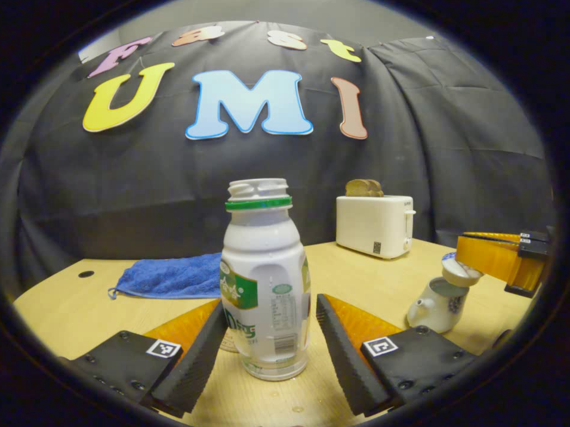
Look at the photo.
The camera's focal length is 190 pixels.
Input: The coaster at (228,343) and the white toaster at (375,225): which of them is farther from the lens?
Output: The white toaster is deeper.
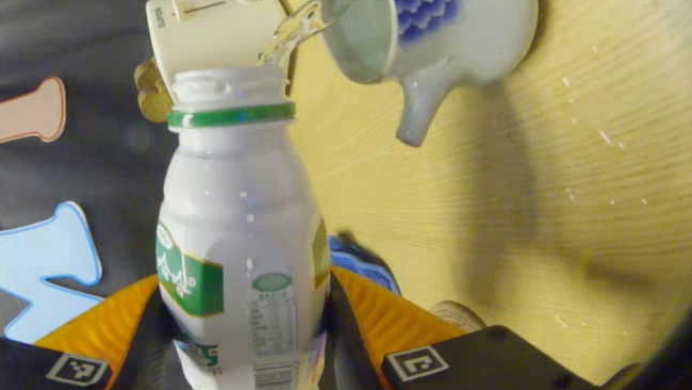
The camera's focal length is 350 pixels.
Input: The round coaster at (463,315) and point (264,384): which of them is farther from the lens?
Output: The round coaster at (463,315) is deeper.
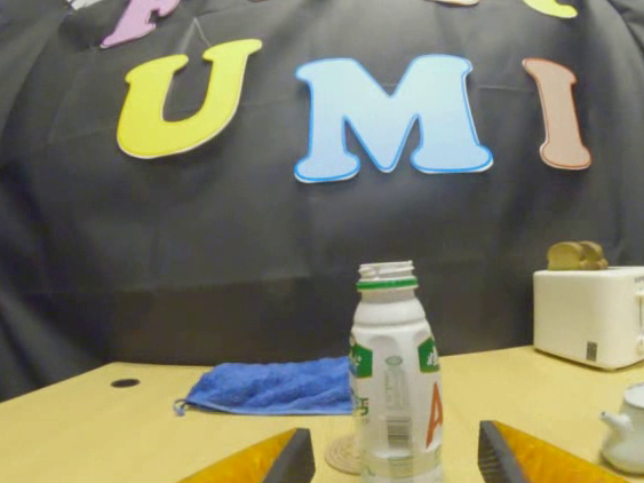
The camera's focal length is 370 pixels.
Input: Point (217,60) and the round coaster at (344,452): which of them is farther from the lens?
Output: Point (217,60) is deeper.
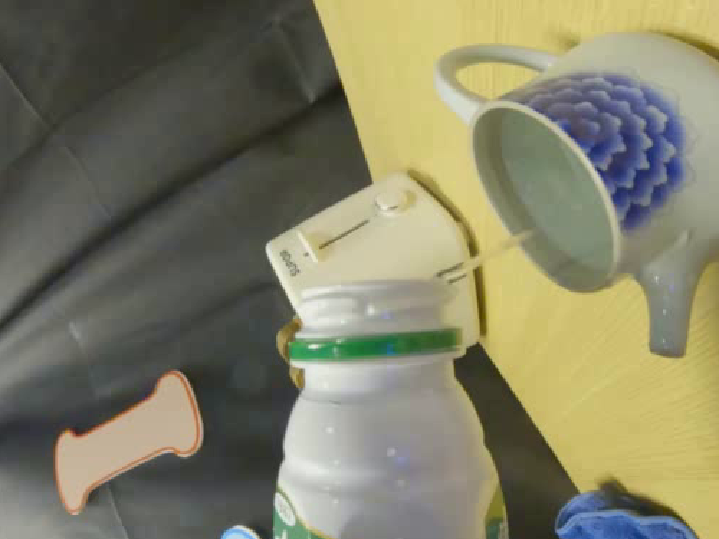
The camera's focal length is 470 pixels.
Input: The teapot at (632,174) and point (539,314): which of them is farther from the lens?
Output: Point (539,314) is deeper.
